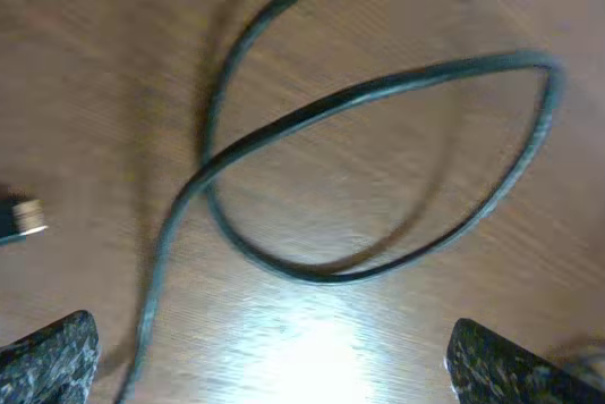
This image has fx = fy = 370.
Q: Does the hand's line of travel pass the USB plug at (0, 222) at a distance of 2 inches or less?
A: nope
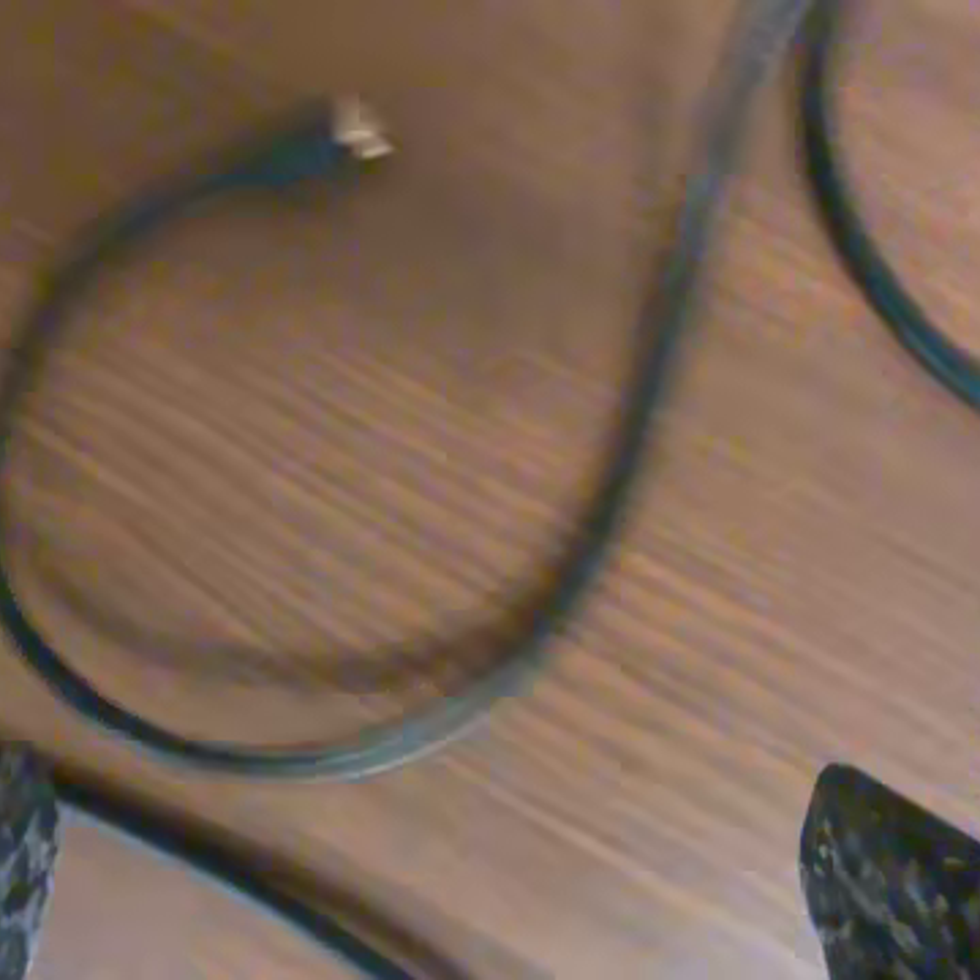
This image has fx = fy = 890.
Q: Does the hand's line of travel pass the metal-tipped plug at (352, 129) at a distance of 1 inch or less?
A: nope
